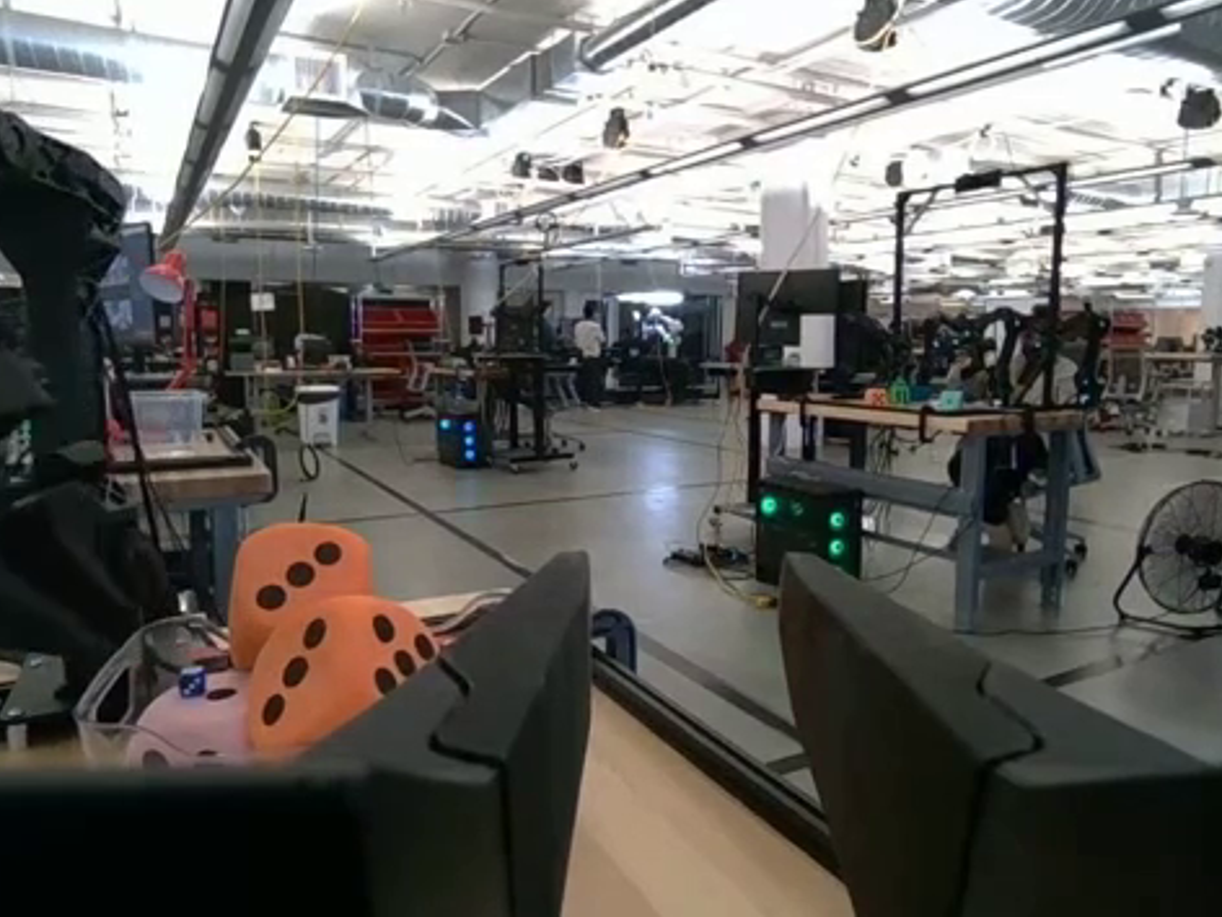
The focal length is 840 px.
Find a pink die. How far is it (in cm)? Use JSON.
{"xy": [192, 726], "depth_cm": 45.1}
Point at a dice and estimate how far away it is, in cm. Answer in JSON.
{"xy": [301, 558], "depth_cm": 50.1}
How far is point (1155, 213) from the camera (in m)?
5.221
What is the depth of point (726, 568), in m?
3.968
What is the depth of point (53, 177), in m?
0.569
